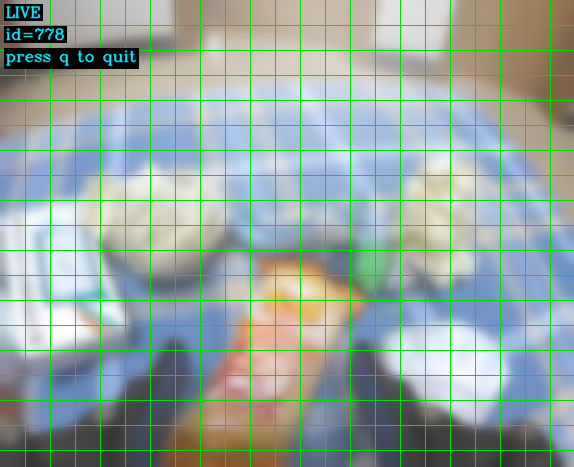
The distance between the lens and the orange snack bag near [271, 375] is 113 mm.
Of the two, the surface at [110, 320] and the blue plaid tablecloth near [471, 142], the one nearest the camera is the surface at [110, 320].
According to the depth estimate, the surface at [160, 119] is 242 mm from the camera.
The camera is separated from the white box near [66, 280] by 126 mm.
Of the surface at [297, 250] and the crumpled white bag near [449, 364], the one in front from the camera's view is the crumpled white bag near [449, 364].
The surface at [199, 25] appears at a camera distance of 1548 mm.
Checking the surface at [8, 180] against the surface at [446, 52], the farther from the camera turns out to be the surface at [446, 52].
